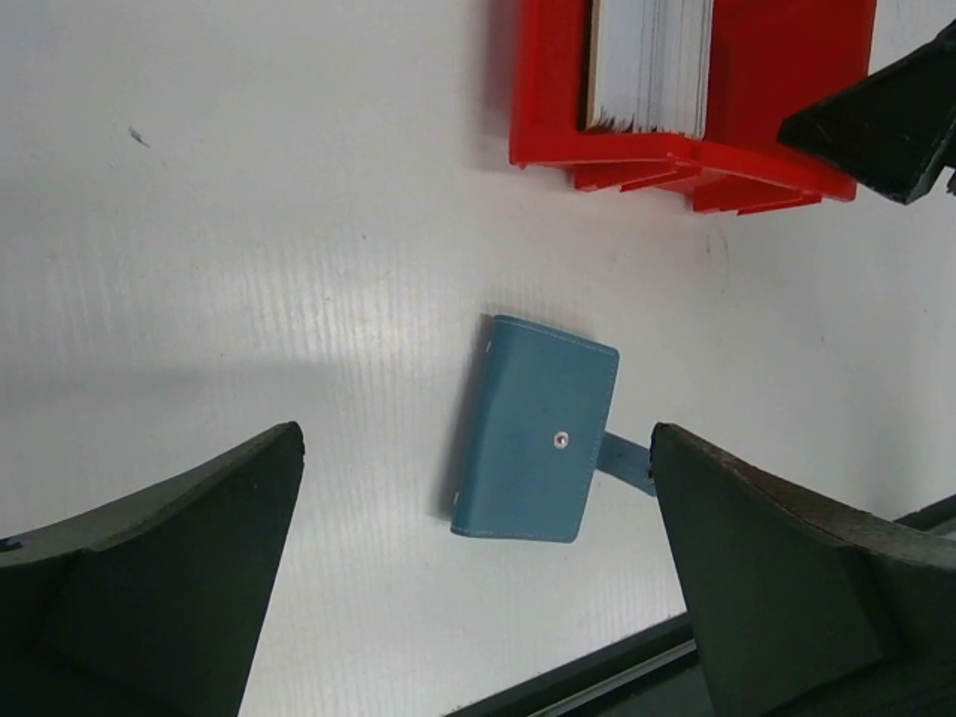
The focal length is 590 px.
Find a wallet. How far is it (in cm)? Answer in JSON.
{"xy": [539, 444], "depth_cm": 28.6}
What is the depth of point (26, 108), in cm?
19.2
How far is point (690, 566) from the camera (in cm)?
12.3
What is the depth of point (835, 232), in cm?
42.7
